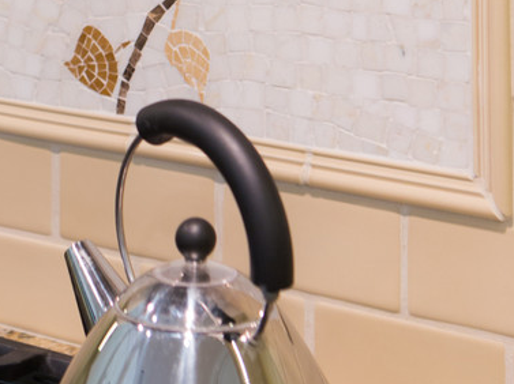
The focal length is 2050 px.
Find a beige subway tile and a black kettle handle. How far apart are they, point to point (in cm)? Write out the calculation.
Beige subway tile: at (413, 375), depth ≈ 134.4 cm
Black kettle handle: at (236, 177), depth ≈ 111.7 cm
Difference in the image plane ≈ 19.9 cm
Depth difference = 134.4 - 111.7 = 22.7 cm
Distance = sqrt(difference in the image plane^2 + depth difference^2) = sqrt(19.9^2 + 22.7^2) = 30.2 cm
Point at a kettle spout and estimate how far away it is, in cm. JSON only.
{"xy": [92, 281], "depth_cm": 123.8}
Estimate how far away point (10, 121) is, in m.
1.507
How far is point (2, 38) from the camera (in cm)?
151.4
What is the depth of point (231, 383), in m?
1.127
